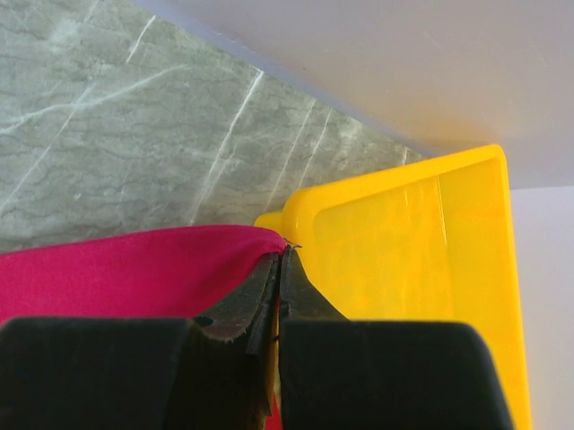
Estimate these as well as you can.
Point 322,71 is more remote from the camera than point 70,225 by 0.075 m.
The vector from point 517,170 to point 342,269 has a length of 0.243 m.
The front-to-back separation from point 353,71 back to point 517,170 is 0.140 m.
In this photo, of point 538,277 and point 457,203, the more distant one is point 538,277.
